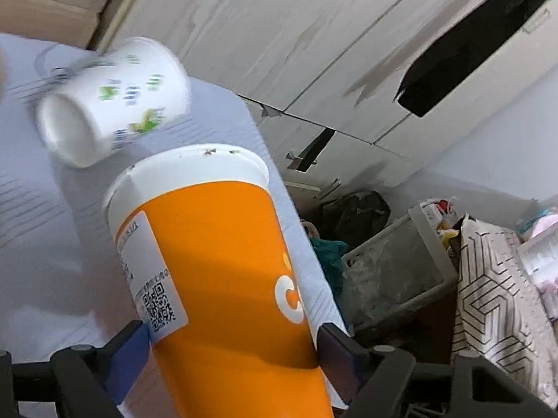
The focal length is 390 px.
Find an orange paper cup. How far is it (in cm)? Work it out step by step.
Position in the image: (191, 216)
Endpoints: (147, 322), (296, 283)
Apparent size = √((296 − 147)² + (322 − 283)²) = 154 px
Real size ≈ 5.8 cm
Distance = focal length × real size ÷ apparent size = 390 × 5.8 ÷ 154 = 14.7 cm
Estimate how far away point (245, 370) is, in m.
0.130
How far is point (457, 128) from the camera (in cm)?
107.4
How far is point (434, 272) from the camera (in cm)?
88.4
